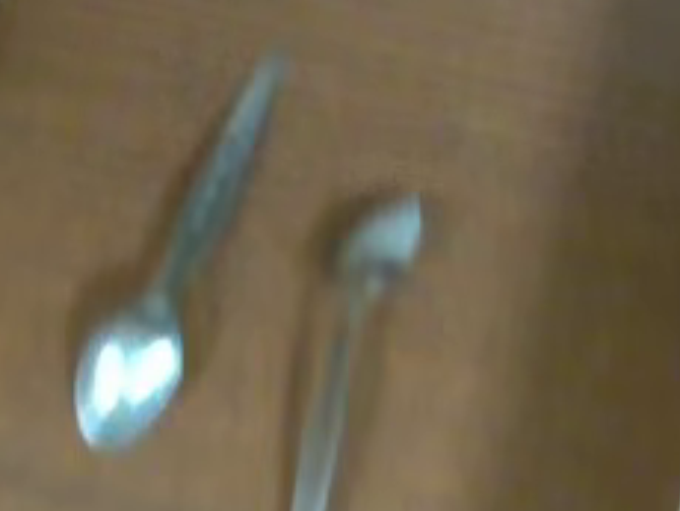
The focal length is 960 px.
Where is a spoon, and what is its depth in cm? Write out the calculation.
Location: (131, 347)
Opposite edges: (92, 443), (283, 63)
Span in the image = sqrt((283 - 92)^2 + (443 - 63)^2) = 425 px
Real span ≈ 13.3 cm
Distance from the camera = focal length * real span / span in the image = 960 * 13.3 / 425 = 30.0 cm
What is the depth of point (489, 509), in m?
0.270
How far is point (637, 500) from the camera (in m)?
0.267
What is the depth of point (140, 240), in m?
0.297
